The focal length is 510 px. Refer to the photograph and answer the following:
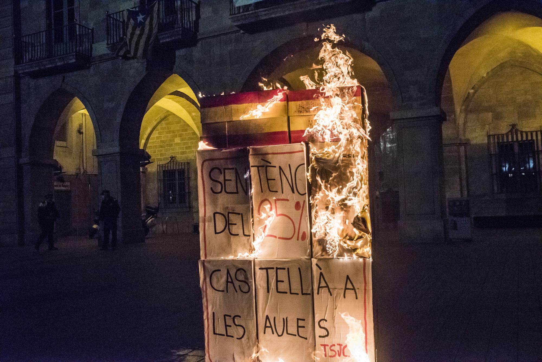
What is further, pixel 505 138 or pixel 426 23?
pixel 505 138

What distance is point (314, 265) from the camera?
306cm

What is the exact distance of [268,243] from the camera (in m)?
3.14

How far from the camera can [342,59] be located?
331cm

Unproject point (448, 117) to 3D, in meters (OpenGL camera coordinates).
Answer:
(6.35, 2.26, -18.25)

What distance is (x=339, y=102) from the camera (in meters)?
3.10

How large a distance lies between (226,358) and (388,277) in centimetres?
463

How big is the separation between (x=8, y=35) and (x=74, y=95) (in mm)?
3633

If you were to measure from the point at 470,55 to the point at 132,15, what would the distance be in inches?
426

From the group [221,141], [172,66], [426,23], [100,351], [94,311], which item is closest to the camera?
[221,141]

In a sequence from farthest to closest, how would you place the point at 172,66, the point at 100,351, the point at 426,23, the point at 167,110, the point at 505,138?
the point at 167,110, the point at 505,138, the point at 172,66, the point at 426,23, the point at 100,351

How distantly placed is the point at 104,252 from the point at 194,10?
739cm

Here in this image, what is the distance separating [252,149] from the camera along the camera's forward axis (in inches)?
126

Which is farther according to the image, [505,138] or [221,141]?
[505,138]

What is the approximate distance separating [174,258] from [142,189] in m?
13.9

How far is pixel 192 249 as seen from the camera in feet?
45.9

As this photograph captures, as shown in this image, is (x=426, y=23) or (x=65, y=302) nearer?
(x=65, y=302)

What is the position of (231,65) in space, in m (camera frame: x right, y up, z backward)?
(-1.11, 3.24, -14.32)

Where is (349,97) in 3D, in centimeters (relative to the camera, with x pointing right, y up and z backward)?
(48, 51, -313)

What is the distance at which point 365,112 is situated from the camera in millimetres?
3240

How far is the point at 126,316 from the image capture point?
5.57m

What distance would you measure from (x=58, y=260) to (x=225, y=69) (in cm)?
669

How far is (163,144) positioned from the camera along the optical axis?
24.9 metres
